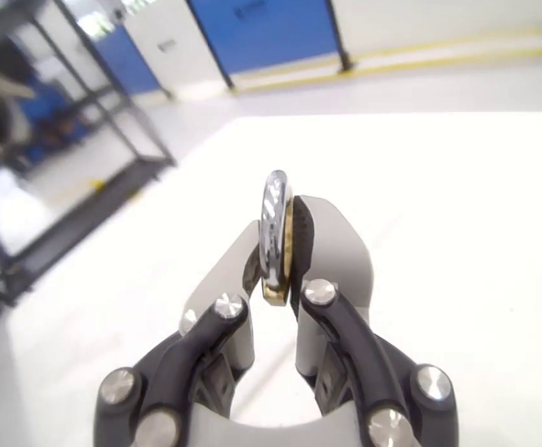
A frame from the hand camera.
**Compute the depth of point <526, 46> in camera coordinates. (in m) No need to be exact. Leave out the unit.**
1.45

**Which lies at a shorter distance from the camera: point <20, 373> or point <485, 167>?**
point <485, 167>

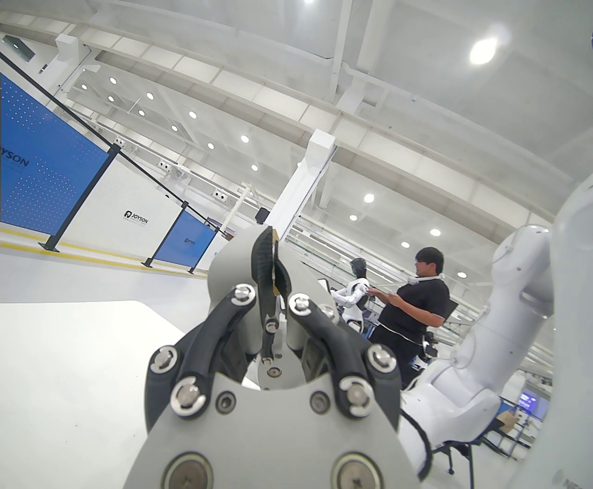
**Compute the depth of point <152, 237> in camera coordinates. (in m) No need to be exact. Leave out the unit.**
3.16

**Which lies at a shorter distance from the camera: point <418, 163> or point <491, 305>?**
point <491, 305>

